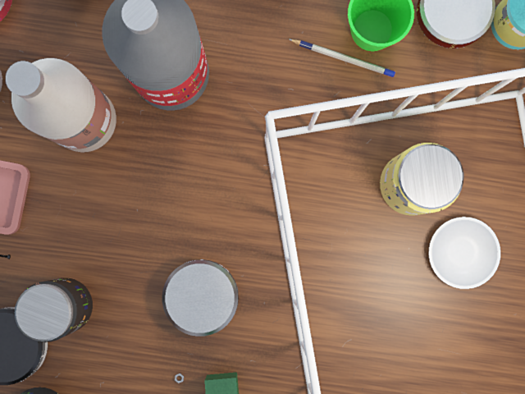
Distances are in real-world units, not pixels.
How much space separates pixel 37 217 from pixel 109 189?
89 millimetres

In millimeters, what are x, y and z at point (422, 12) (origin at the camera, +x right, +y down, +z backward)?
(181, -208, -1161)

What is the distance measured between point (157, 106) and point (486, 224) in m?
0.395

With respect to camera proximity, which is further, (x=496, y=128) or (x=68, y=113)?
(x=496, y=128)

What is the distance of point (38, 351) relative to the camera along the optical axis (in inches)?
45.01

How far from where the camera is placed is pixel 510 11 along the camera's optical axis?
110.2 cm

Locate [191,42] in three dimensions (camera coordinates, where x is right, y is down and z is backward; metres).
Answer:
(-0.066, -0.143, -0.953)

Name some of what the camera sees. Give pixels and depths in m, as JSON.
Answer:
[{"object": "pencil", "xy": [344, 57], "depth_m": 1.185}, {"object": "cup", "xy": [379, 22], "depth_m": 1.189}]

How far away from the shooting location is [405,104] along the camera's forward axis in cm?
107.6

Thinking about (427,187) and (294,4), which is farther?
(294,4)

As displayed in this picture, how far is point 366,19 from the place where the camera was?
3.902 feet

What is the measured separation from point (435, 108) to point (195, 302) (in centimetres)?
35.0

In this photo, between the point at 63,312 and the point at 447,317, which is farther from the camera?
the point at 447,317

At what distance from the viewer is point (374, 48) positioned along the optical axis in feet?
3.773

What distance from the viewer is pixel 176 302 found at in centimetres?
114.5

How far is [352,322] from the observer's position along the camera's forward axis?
1179 mm

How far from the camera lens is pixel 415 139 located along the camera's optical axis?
1.188 m

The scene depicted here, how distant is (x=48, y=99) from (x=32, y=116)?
0.040m
